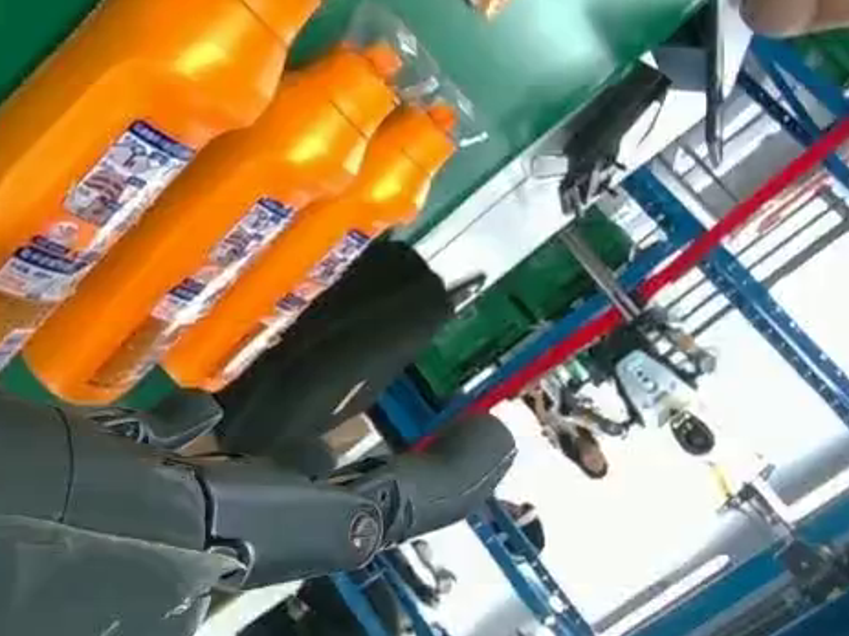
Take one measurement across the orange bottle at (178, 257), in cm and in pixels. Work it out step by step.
Physical span ~ 28.6 cm
Edges: (44, 384), (413, 38)
Span in the image = sqrt((413 - 44)**2 + (384 - 38)**2) = 506 px
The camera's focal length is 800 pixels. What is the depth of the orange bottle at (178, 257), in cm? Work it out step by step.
Depth = focal length * physical span / span in the image = 800 * 28.6 / 506 = 45.2 cm
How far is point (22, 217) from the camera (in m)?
0.322
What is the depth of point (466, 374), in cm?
285.4
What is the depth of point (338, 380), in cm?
75.2
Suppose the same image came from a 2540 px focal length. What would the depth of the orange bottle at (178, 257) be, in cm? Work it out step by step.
Depth = focal length * physical span / span in the image = 2540 * 28.6 / 506 = 143.6 cm
